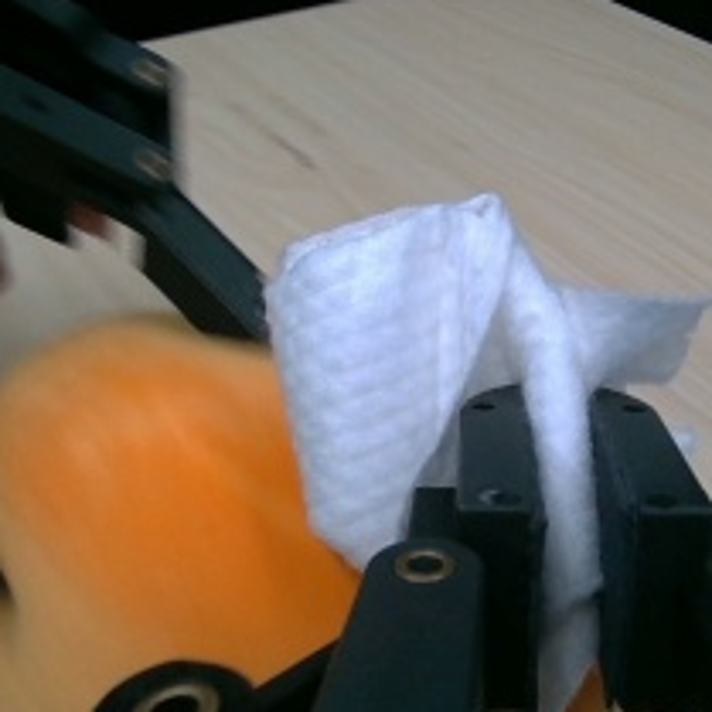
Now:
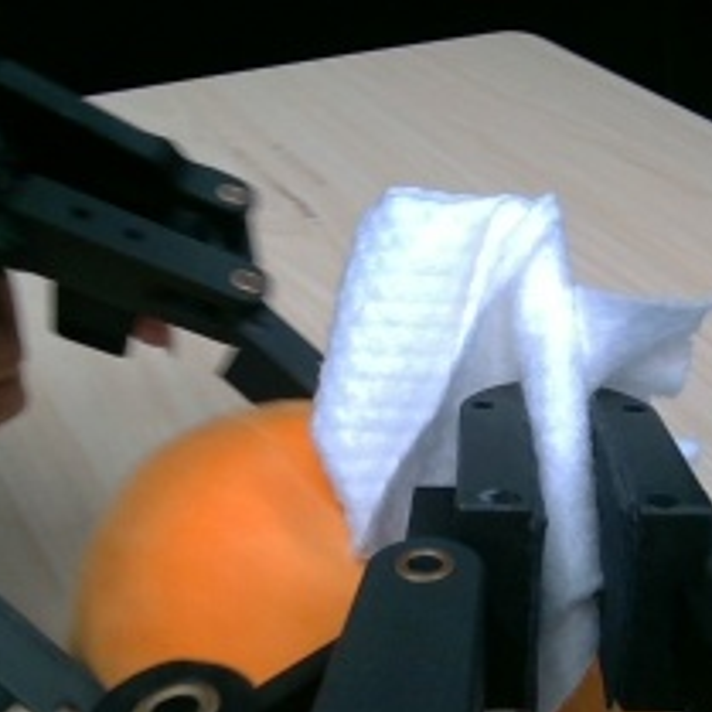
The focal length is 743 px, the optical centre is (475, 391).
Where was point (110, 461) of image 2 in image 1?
hidden
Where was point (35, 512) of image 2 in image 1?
hidden
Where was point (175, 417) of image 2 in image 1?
hidden
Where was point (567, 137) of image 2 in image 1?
[579, 76]
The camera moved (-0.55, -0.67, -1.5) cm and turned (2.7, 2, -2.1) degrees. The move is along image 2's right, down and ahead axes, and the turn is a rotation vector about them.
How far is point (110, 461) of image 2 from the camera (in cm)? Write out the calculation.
Same point in image 1: hidden, so can't triangulate
Estimated depth ≈ 26.9 cm
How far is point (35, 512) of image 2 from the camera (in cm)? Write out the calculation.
Same point in image 1: hidden, so can't triangulate
Estimated depth ≈ 25.0 cm
